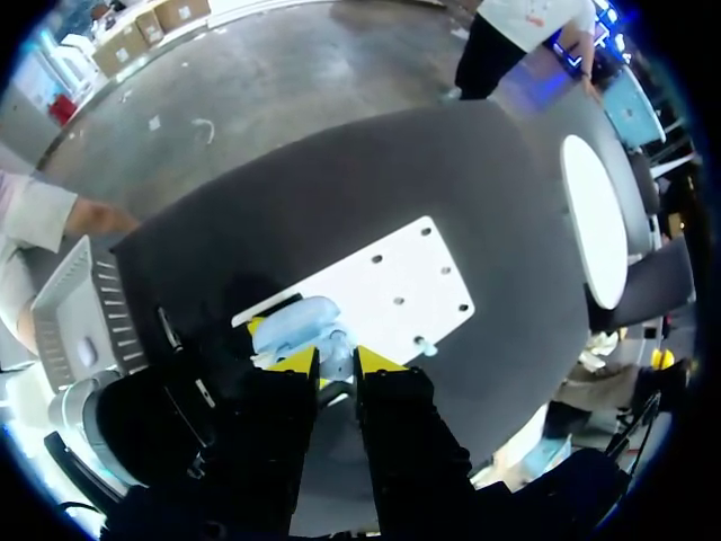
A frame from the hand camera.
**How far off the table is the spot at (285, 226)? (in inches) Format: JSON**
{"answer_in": 0.0}

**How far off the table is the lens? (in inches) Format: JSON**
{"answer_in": 11.5}

